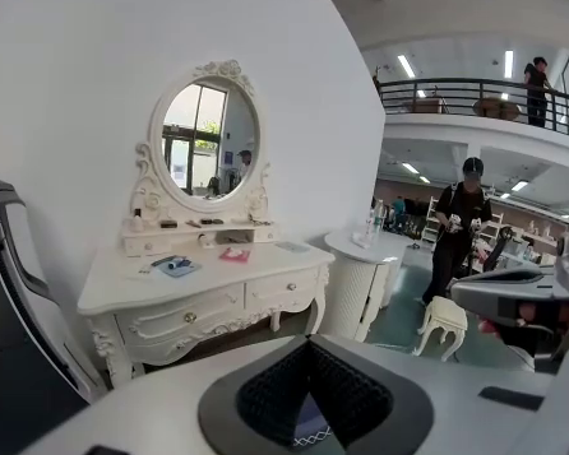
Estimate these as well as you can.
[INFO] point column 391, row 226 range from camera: 602 cm.
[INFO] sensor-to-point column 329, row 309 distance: 122 cm.
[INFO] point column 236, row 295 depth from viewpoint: 63 cm.
